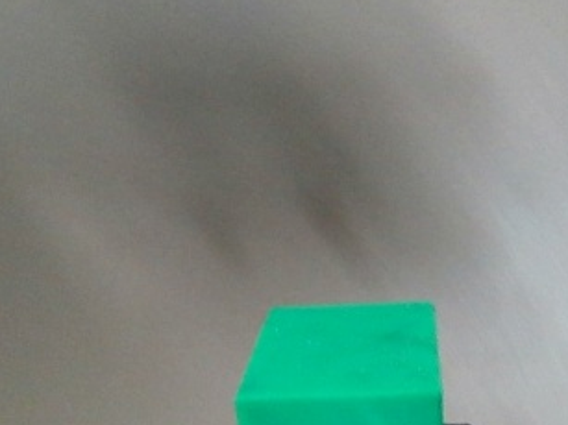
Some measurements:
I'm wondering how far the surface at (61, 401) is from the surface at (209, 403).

57 mm.

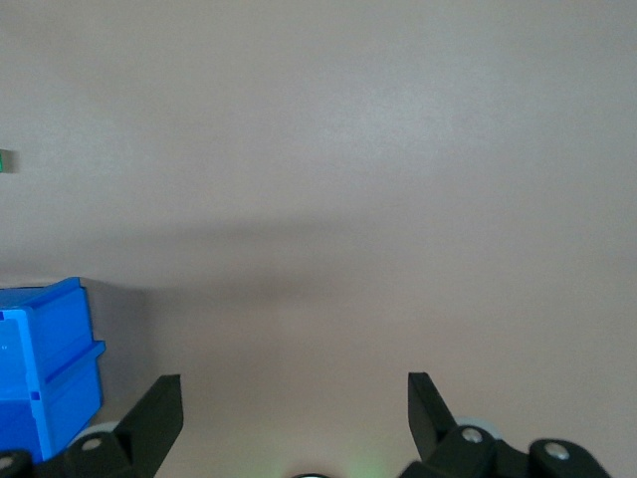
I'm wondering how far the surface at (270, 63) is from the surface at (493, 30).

324 mm.

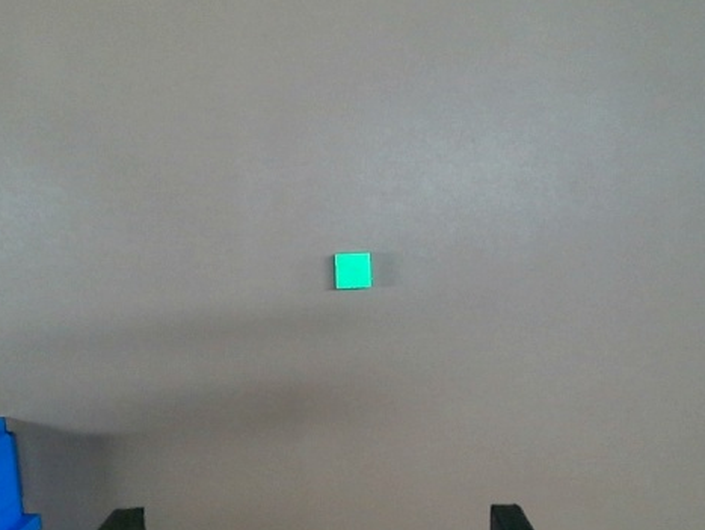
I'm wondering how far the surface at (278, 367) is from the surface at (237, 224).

159 mm.

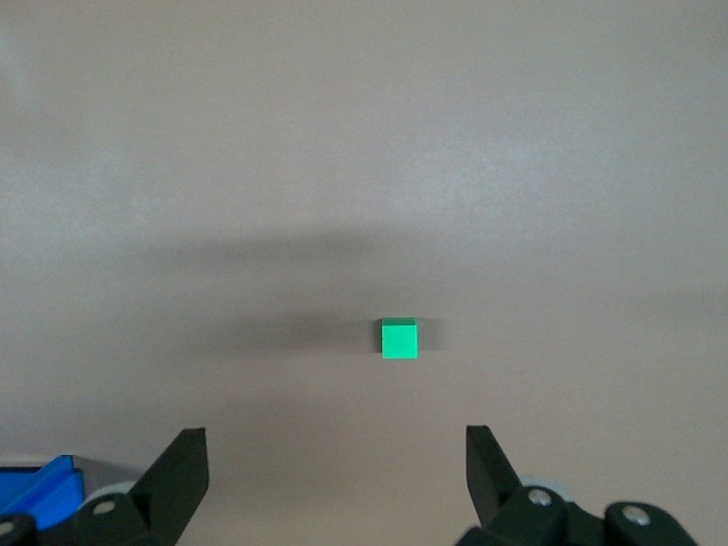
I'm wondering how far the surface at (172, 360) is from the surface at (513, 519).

482 mm.

